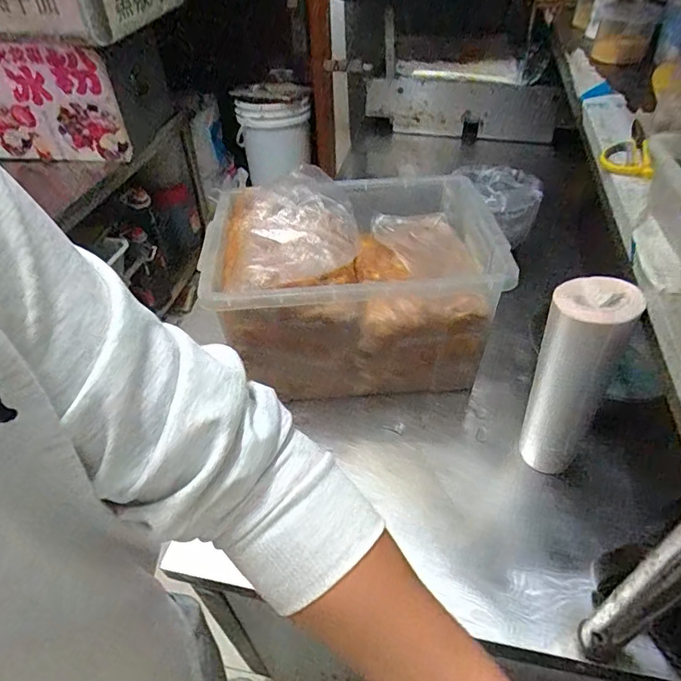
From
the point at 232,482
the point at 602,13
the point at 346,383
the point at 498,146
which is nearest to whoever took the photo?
the point at 232,482

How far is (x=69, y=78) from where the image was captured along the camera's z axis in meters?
1.394

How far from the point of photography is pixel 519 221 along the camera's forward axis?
89.5 centimetres

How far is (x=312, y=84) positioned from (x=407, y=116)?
22.84 inches

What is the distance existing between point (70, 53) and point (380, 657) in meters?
1.609

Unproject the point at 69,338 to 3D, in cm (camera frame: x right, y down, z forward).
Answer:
(-12.1, -0.1, 21.9)

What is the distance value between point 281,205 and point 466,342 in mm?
345

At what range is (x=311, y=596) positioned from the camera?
0.283m

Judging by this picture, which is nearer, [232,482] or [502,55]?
[232,482]

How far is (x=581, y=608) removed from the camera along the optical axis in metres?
0.575

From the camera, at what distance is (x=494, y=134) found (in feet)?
5.265

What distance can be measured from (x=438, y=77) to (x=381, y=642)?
5.396 feet

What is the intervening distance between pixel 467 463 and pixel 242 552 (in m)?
0.493

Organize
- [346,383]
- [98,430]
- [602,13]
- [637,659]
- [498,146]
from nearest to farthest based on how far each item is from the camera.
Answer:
[98,430] < [637,659] < [346,383] < [602,13] < [498,146]

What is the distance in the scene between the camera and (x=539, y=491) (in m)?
0.687

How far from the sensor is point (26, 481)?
211 mm

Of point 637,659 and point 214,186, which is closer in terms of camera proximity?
point 637,659

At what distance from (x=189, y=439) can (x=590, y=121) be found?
2.965 ft

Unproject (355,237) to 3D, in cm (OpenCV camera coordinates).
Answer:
(2.2, -15.5, 74.2)

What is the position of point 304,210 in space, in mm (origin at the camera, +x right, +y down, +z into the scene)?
(-54, -196, 743)

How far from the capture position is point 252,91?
208.4cm

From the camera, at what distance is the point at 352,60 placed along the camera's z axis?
5.759 feet

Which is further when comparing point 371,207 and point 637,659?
point 371,207
